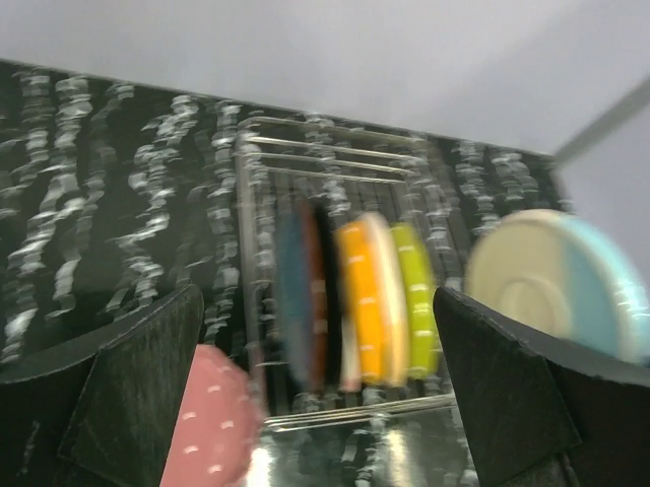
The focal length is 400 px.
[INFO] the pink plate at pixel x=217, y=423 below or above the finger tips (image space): below
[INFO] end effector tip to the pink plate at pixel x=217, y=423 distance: 15 inches
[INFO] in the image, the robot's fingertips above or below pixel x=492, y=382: above
